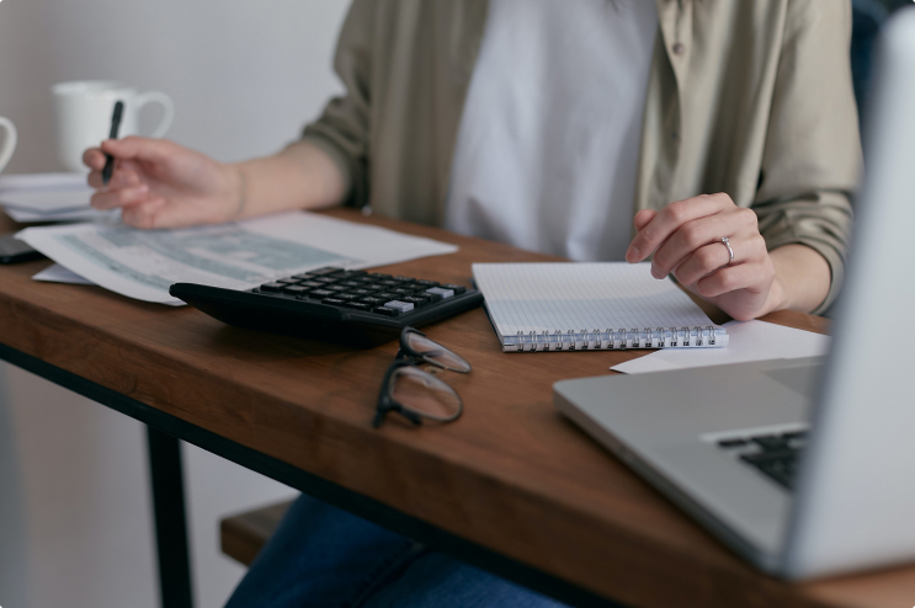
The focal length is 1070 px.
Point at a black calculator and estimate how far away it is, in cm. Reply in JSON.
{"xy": [334, 304], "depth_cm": 65.2}
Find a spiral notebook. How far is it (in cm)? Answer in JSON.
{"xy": [591, 307], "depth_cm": 71.2}
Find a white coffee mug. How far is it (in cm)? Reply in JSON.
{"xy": [96, 115], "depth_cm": 101.0}
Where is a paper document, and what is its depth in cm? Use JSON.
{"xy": [223, 252], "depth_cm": 84.6}
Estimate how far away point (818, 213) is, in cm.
85.8
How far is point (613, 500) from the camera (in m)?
0.49
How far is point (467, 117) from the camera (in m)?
1.08
